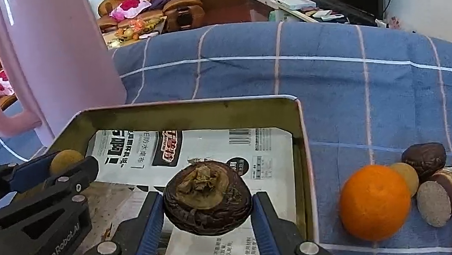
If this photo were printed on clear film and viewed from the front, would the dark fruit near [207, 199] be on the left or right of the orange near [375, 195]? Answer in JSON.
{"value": "left"}
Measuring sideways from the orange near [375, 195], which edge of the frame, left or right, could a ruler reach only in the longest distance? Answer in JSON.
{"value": "left"}
